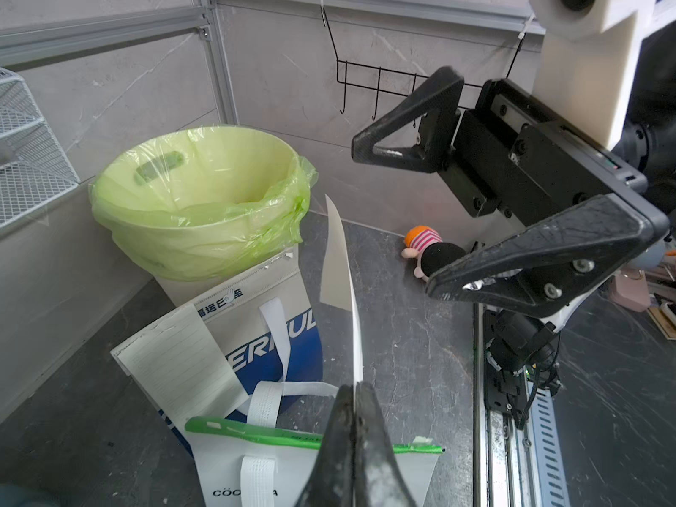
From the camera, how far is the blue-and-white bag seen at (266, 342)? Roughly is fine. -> The camera's distance to the blue-and-white bag seen at (266, 342) comes out to 38 cm.
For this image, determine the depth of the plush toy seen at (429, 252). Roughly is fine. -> The plush toy seen at (429, 252) appears at a camera distance of 64 cm.
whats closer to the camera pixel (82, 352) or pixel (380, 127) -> Measured from the camera, the closer of pixel (82, 352) and pixel (380, 127) is pixel (380, 127).
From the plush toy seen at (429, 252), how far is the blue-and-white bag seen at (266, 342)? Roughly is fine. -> A straight line from the plush toy seen at (429, 252) to the blue-and-white bag seen at (266, 342) would be 41 cm long.
